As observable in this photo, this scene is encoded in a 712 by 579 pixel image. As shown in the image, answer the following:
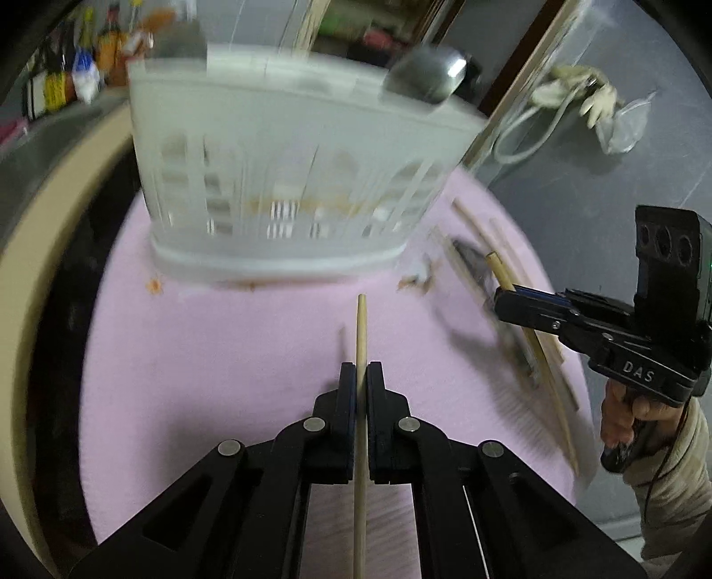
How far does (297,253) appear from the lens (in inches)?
6.75

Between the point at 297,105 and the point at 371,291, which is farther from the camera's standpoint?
the point at 371,291

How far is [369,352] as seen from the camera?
173 mm

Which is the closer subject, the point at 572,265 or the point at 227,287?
the point at 227,287

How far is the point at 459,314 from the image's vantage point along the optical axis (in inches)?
8.76

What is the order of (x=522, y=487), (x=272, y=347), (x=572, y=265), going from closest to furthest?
1. (x=522, y=487)
2. (x=272, y=347)
3. (x=572, y=265)

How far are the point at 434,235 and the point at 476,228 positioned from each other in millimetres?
91

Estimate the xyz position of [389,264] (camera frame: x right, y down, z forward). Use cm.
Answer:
(2.5, -2.9, 21.5)

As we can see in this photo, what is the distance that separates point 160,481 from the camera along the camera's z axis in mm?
87

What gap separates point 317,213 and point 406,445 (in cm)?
12.4

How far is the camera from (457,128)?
0.390 ft

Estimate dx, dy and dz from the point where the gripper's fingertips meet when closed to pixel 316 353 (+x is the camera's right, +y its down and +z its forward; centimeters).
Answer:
(-2.4, -0.3, 3.0)

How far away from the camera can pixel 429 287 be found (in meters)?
0.228

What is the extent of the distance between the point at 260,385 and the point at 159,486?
8.4 cm

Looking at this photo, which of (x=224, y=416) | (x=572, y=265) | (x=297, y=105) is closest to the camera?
(x=297, y=105)

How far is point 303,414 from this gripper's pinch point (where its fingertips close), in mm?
40

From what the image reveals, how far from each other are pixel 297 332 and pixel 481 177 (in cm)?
109.6

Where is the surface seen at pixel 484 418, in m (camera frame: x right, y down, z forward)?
(0.093, 0.086, 0.171)

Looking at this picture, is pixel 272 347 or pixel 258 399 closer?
pixel 258 399

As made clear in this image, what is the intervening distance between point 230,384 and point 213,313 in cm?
4.6

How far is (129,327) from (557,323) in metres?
0.268

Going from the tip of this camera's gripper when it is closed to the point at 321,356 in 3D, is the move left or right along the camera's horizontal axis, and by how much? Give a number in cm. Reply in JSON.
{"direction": "left", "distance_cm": 2.2}

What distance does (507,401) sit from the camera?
0.187 meters

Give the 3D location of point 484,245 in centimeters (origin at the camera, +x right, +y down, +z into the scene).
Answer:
(15.7, -6.8, 30.8)

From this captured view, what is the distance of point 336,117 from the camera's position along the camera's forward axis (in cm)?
9.8

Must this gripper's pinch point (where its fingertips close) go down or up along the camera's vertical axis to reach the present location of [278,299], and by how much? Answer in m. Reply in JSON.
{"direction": "up", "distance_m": 0.036}

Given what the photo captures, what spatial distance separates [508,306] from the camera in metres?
0.166
